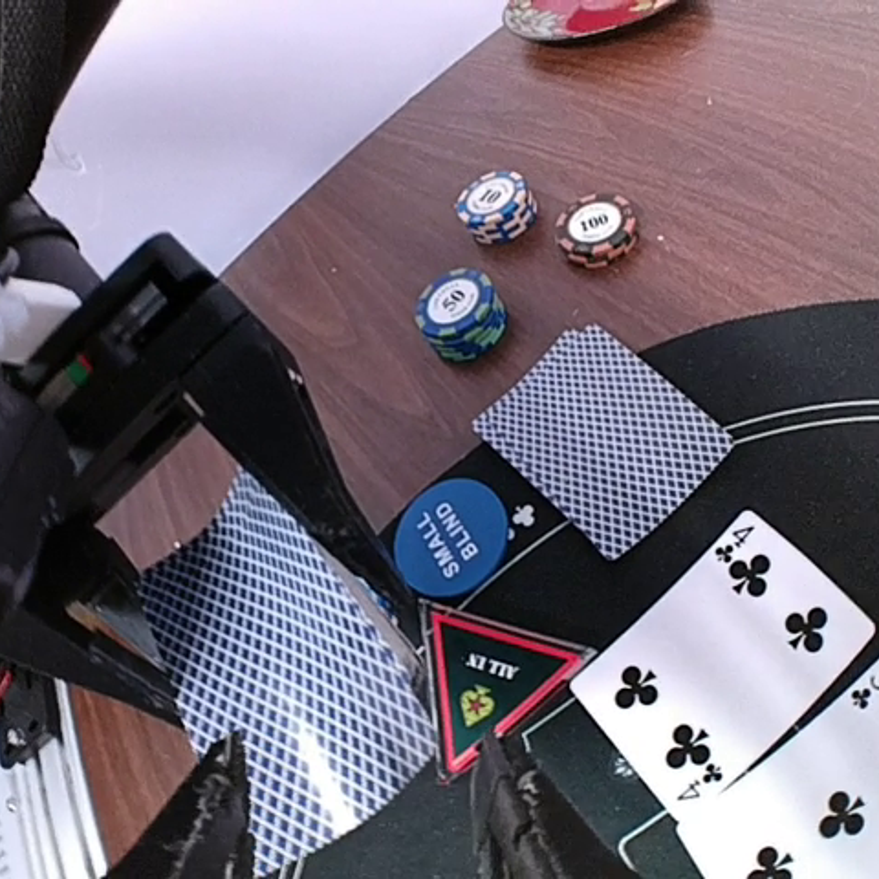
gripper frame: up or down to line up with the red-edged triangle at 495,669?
Down.

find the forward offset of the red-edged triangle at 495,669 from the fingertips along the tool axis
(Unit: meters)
About 0.091 m.

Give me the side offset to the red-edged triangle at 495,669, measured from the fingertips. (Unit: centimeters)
4.7 cm to the right.

